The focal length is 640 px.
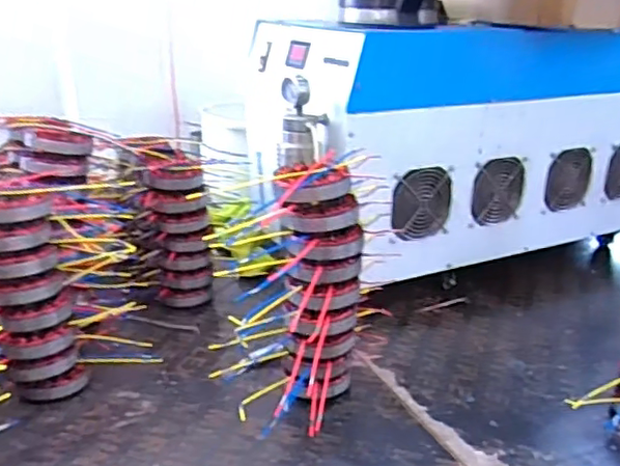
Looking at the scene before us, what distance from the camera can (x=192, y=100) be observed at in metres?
1.633

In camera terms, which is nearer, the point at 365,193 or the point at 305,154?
the point at 365,193

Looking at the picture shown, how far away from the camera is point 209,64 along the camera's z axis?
1.601 m

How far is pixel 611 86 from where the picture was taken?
3.604 feet

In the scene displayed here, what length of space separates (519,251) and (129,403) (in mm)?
700

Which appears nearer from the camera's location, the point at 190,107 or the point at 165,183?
the point at 165,183

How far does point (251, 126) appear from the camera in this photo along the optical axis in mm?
1179

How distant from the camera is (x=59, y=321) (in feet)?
2.526

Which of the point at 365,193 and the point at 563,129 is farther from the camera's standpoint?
the point at 563,129

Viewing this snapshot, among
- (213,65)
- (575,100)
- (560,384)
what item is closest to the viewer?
(560,384)

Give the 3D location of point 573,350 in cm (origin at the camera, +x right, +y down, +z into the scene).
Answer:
(39.1, 17.3, 92.2)

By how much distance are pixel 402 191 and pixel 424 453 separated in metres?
0.402

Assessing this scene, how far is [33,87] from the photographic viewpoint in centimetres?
192.4

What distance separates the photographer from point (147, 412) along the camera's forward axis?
76.6 cm

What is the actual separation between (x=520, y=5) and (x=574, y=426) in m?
0.613

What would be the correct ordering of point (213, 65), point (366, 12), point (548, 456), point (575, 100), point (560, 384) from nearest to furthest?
point (548, 456)
point (560, 384)
point (366, 12)
point (575, 100)
point (213, 65)

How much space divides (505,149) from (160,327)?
1.986 ft

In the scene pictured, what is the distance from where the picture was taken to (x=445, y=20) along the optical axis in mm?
1047

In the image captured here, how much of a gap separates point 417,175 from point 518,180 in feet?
0.702

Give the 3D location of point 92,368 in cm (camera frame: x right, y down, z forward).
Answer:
(-28.4, 17.8, 84.1)

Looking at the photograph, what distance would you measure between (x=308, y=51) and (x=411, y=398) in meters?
0.533

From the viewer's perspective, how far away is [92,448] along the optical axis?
70.1 cm

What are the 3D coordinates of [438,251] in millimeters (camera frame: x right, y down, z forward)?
(206, 30, 1018)
